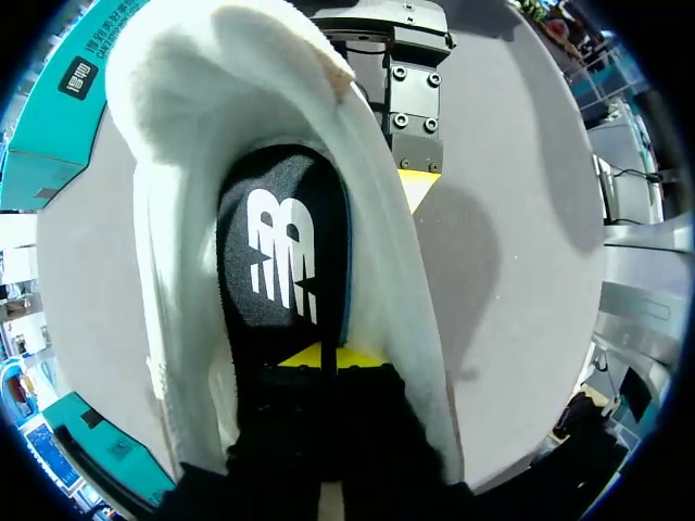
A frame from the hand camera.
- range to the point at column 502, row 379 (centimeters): 14.2
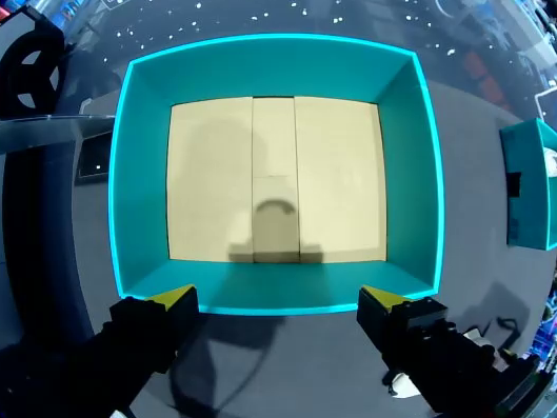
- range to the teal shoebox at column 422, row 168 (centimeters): 22.4
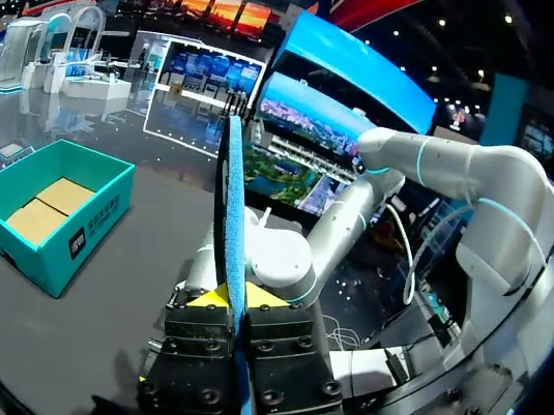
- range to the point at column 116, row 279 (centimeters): 35.0
